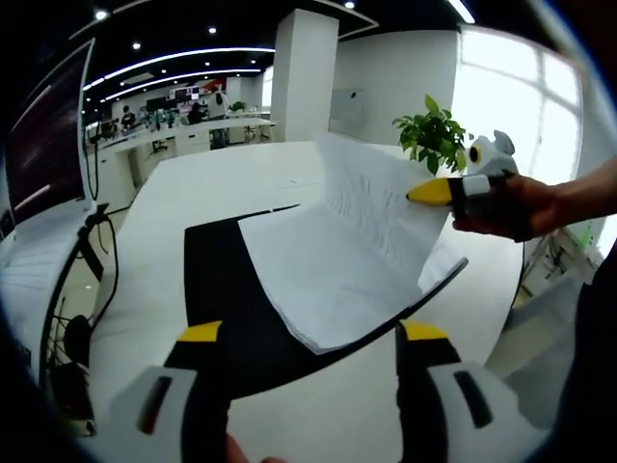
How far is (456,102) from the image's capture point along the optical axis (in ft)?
5.286

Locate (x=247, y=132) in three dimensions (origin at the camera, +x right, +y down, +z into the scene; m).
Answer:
(-1.619, -2.516, 4.558)

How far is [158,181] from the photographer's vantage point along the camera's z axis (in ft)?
1.810

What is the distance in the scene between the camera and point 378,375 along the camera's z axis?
170 millimetres

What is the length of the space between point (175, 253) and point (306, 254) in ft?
0.744

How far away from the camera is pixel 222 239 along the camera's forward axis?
0.336m

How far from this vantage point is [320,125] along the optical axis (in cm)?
285.1

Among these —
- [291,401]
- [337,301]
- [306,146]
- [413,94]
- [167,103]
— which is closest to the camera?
[291,401]

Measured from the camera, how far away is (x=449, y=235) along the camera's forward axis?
1.344 feet

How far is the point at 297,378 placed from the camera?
0.549 ft

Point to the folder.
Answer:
(232, 290)

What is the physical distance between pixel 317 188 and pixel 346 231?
0.213m

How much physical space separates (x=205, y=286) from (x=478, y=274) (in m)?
0.490

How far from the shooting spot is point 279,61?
2.219 m

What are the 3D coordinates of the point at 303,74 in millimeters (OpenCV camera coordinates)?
(-108, -2168, 2198)

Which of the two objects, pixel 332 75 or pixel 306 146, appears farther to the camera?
pixel 332 75

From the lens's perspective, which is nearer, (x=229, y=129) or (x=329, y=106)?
(x=329, y=106)

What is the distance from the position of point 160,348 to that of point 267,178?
0.516 metres
